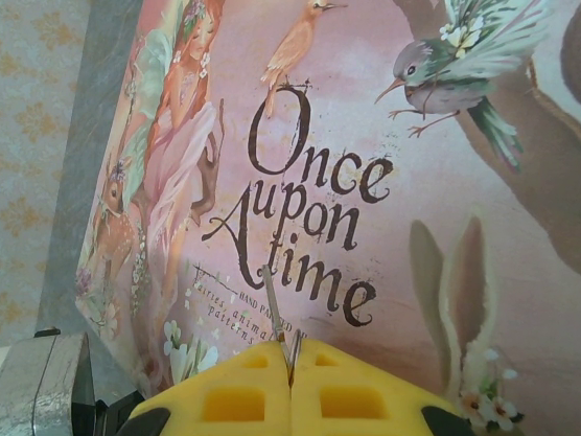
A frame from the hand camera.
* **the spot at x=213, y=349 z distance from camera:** 13 cm
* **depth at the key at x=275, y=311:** 11 cm
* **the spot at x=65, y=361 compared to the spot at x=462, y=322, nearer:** The spot at x=462, y=322
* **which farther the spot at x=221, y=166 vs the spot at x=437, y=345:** The spot at x=221, y=166
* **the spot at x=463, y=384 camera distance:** 7 cm
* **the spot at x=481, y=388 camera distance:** 7 cm
